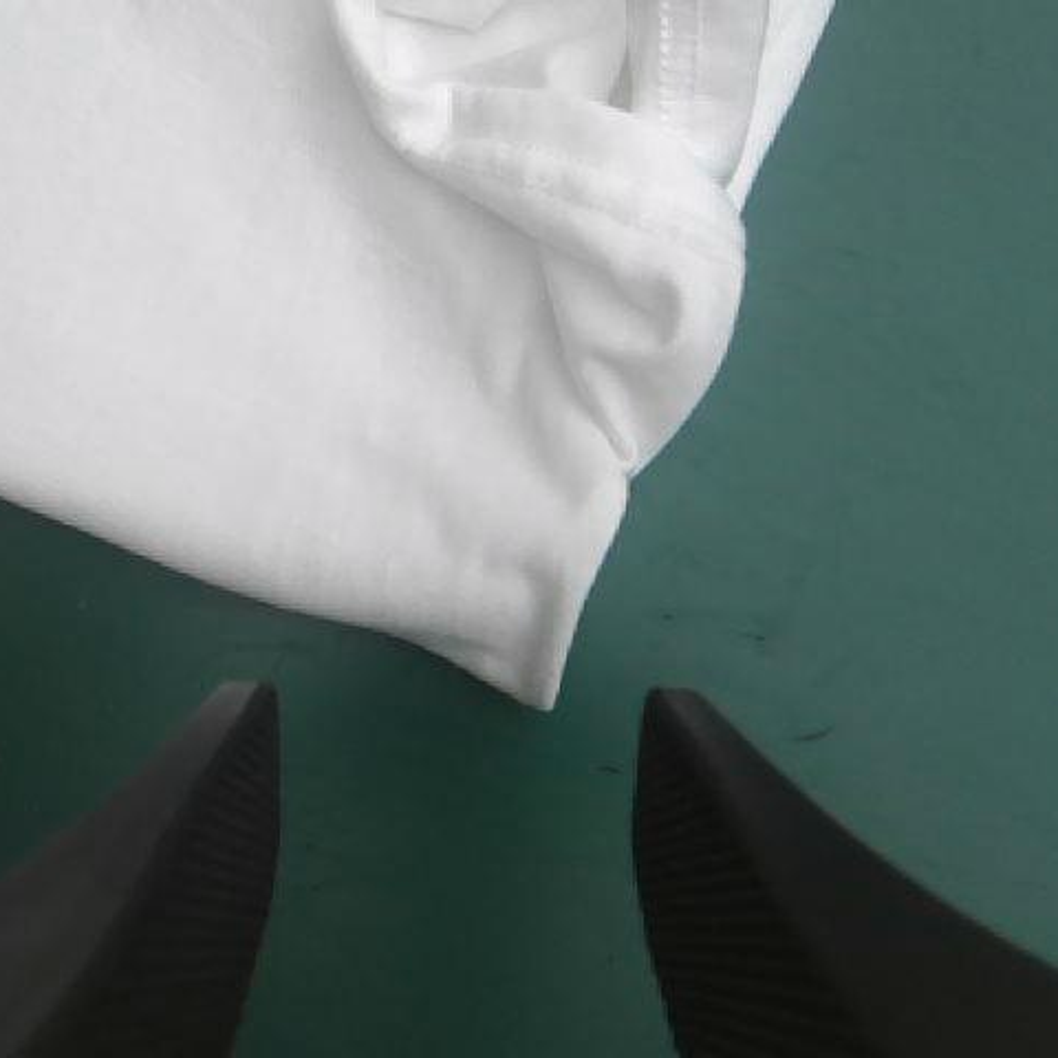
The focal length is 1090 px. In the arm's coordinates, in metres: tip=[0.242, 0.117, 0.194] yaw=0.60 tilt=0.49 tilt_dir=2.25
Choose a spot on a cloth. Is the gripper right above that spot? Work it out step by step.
Cloth: at (322, 303)
Where the gripper would land: (467, 694)
Offset right in the image ~ -0.033 m
Offset up in the image ~ 0.083 m
Image right, in the arm's axes = (cos(yaw), sin(yaw)) = (cos(0.60), sin(0.60)) = (0.825, 0.565)
Image up, in the arm's axes = (-sin(yaw), cos(yaw)) = (-0.565, 0.825)
Move = offset right * image right + offset up * image up = -0.033 * (0.825, 0.565) + 0.083 * (-0.565, 0.825) = (-0.074, 0.050) m
Goal = tip + move = (0.242, 0.117) + (-0.074, 0.050) = (0.168, 0.167) m
Length of the move = sqrt((-0.074)**2 + 0.050**2) = 0.089 m
Lined up (within 0.02 m)? 0.089 >= 0.02, so no
